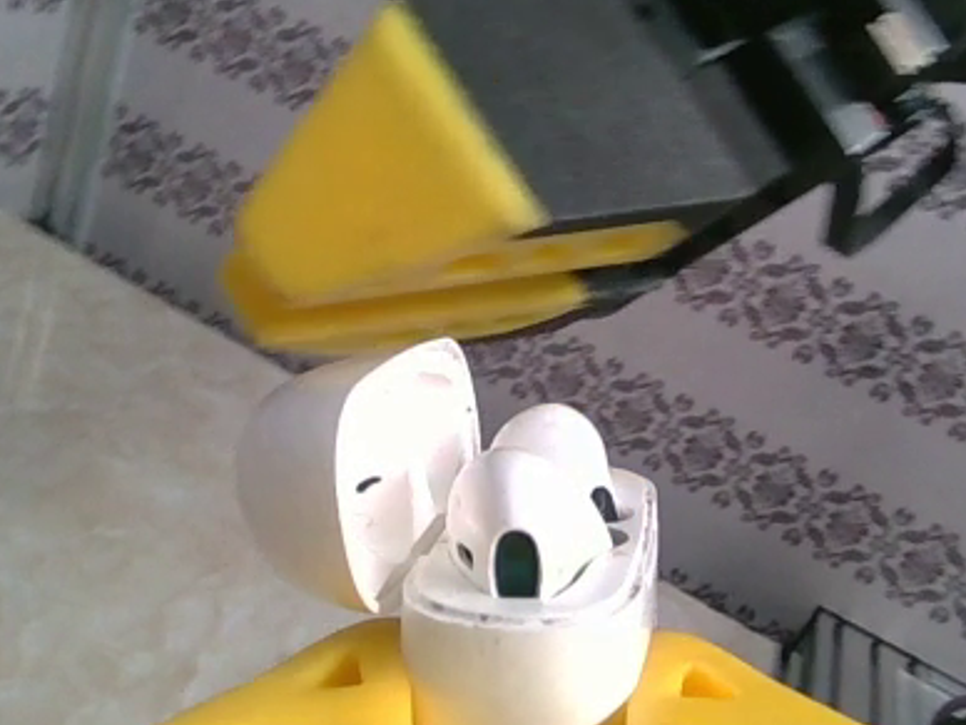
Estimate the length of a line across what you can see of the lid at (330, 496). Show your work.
Real size ~ 2.4 cm
Opposite edges: (287, 578), (410, 347)
Size in pixels = sqrt((410 - 287)**2 + (578 - 347)**2) = 262 px
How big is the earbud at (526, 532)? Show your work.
Real size ~ 1.3 cm
Opposite edges: (469, 467), (569, 581)
Size in pixels = sqrt((569 - 469)**2 + (581 - 467)**2) = 152 px
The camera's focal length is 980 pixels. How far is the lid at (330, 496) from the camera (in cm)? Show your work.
Depth = focal length * real size / size in pixels = 980 * 2.4 / 262 = 9.0 cm
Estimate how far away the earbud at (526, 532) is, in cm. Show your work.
Depth = focal length * real size / size in pixels = 980 * 1.3 / 152 = 8.4 cm
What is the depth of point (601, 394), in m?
0.763
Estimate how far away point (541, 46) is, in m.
0.130
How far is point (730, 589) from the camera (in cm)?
76.8
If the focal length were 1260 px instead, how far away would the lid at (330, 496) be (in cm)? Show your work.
Depth = focal length * real size / size in pixels = 1260 * 2.4 / 262 = 11.5 cm
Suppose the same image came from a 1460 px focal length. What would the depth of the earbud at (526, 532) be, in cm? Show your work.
Depth = focal length * real size / size in pixels = 1460 * 1.3 / 152 = 12.5 cm
